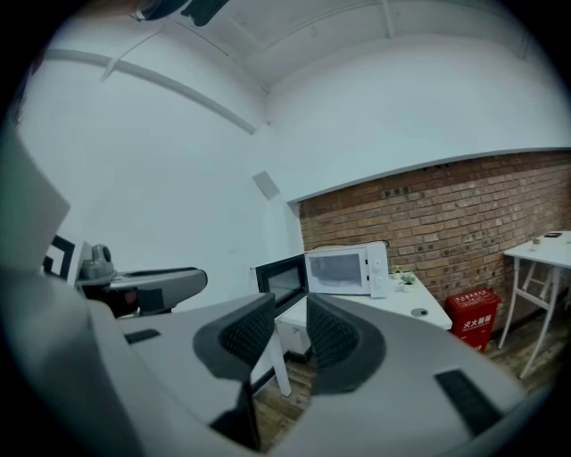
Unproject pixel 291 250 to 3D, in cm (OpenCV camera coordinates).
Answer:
(1.1, 17.9, 102.7)

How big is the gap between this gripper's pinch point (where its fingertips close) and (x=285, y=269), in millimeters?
528

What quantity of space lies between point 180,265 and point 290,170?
0.983 meters

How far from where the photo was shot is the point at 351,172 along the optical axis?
0.808 meters

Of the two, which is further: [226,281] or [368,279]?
[226,281]

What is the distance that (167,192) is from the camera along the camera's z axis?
536mm

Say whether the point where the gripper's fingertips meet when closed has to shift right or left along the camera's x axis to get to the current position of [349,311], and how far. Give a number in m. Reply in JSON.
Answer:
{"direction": "right", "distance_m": 0.043}

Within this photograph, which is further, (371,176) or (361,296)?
(371,176)

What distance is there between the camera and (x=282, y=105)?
112.2 centimetres

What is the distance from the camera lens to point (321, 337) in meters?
0.077

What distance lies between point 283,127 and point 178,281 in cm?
140.1

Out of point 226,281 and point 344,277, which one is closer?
point 226,281

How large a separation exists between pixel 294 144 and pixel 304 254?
895 mm

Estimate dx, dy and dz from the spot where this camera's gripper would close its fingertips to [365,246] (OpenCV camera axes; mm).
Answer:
(359, 39, 473)

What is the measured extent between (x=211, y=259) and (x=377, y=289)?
2.785 feet

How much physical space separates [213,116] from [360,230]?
1447 mm

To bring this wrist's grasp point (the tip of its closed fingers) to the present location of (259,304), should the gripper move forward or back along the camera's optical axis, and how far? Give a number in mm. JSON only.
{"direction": "back", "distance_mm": 22}

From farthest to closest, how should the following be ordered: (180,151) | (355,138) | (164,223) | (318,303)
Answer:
(355,138) → (180,151) → (164,223) → (318,303)

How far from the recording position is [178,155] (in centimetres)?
59.5

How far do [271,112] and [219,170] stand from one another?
973 mm

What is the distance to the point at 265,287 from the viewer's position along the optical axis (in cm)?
49.3

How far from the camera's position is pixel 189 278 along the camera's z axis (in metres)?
0.113

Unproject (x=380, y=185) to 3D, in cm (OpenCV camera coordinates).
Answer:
(65.2, -30.2, 84.4)

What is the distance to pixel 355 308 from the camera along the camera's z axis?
2.84 inches

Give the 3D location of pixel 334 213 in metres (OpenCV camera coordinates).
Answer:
(0.350, -0.106, 1.035)

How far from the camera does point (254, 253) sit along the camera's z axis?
3.021 feet

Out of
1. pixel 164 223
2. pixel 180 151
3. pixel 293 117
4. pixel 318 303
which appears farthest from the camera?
pixel 293 117
